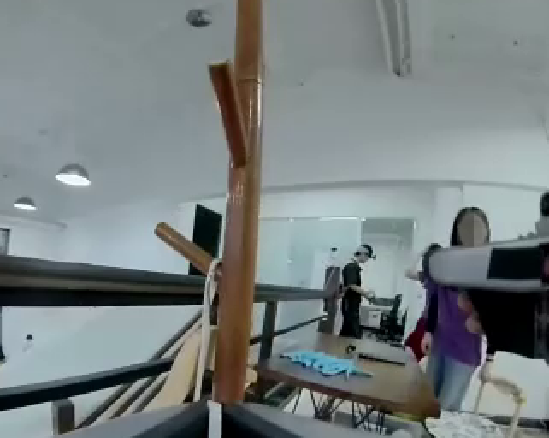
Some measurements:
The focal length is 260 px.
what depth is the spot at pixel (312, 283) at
Approx. 4.596 meters.
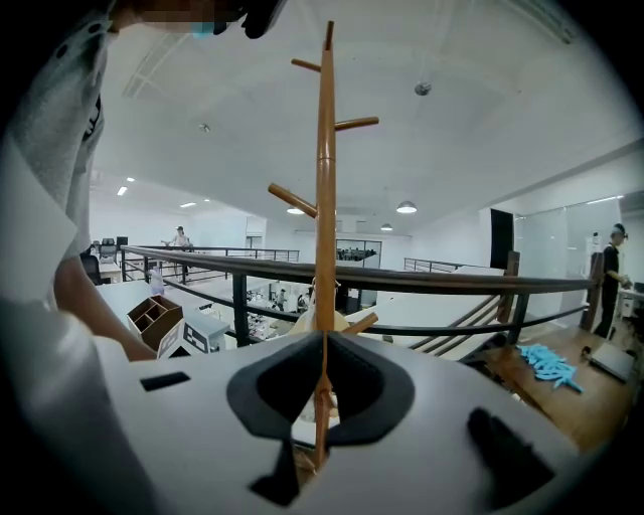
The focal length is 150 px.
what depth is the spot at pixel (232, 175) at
Approx. 3.706 meters.
